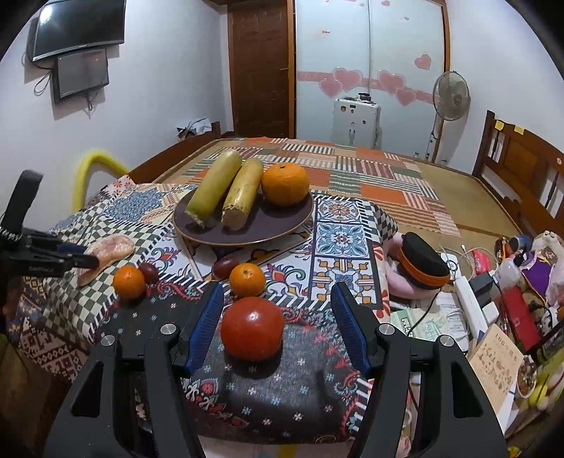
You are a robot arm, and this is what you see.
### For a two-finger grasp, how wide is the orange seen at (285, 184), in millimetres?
64 millimetres.

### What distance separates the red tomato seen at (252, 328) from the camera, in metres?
0.130 metres.

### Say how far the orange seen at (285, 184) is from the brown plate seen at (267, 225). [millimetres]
57 millimetres.

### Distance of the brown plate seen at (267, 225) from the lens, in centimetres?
27.4 centimetres.

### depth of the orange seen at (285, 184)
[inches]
10.7 inches.

